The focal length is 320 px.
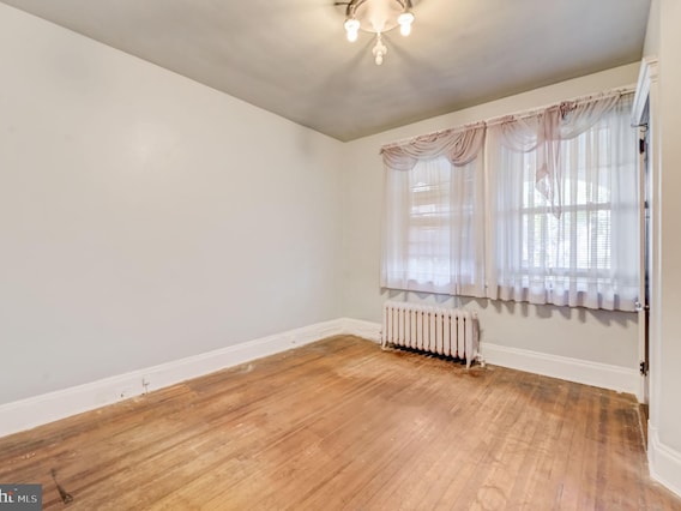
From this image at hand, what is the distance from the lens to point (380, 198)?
4351 millimetres

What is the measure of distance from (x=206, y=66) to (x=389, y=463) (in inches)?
131

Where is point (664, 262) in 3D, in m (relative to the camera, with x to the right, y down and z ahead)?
(1.68, 0.03, 1.64)

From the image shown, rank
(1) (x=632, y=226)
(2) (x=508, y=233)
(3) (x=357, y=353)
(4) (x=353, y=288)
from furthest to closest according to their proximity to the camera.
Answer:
(4) (x=353, y=288), (3) (x=357, y=353), (2) (x=508, y=233), (1) (x=632, y=226)

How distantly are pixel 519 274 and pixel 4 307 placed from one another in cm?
412

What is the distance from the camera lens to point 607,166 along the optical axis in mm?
2682

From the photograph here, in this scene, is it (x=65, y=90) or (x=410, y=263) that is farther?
(x=410, y=263)

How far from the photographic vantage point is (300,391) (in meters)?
2.75

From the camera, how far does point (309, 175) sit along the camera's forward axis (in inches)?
166

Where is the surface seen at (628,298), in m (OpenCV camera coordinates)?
(2.38, 0.35, 2.61)

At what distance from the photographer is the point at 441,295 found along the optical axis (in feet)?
12.3

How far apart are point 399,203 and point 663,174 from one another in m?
2.61

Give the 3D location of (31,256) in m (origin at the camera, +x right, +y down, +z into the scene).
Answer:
(-2.13, 0.00, 2.22)

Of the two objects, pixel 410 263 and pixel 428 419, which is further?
pixel 410 263

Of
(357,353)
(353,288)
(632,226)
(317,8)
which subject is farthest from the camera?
(353,288)

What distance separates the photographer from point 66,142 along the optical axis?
235cm

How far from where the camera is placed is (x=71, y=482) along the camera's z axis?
1675 mm

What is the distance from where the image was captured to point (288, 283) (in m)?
3.96

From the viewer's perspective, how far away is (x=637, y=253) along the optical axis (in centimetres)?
256

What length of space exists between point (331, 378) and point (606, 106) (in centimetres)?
338

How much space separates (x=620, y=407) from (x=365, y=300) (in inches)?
111

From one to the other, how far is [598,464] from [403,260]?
2.59 meters

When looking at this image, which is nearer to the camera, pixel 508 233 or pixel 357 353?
pixel 508 233
